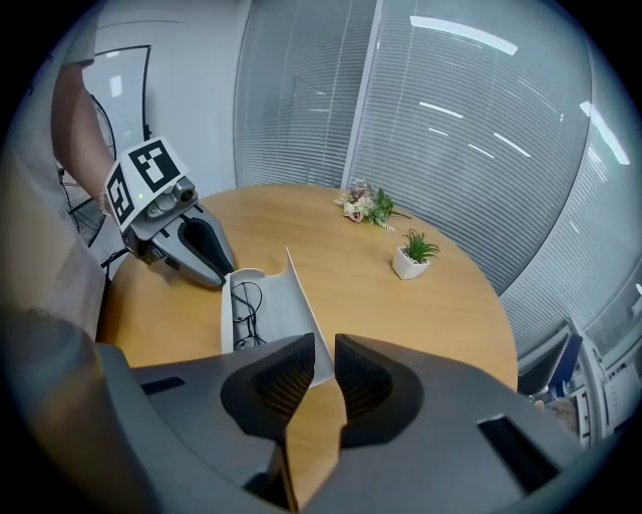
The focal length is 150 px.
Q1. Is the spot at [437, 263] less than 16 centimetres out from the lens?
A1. nope

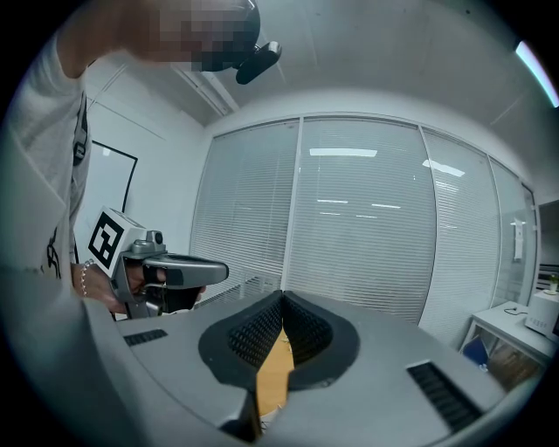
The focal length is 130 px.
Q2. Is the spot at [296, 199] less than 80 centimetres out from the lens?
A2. nope

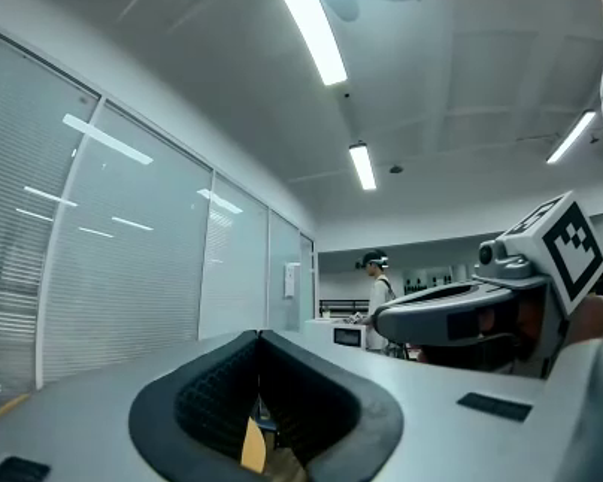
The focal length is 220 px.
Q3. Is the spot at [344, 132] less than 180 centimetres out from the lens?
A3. nope

